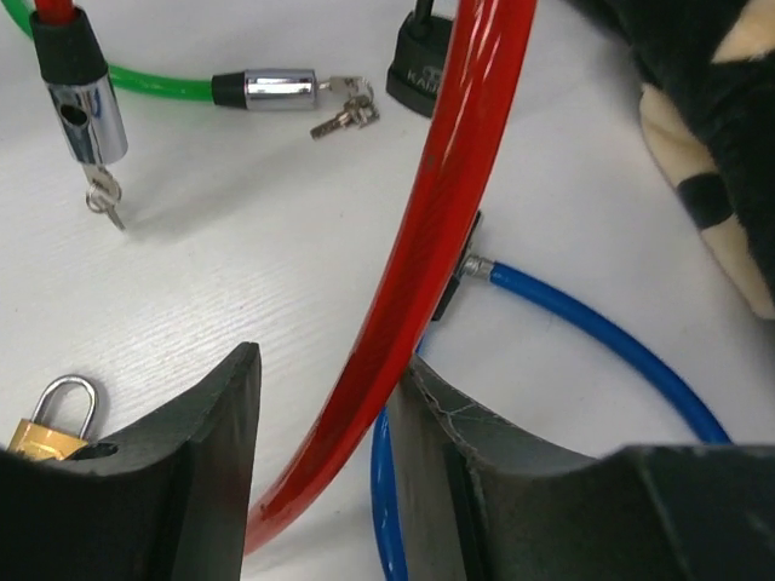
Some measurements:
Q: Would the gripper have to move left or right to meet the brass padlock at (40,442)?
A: Left
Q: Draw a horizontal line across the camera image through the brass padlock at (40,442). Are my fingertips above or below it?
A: Above
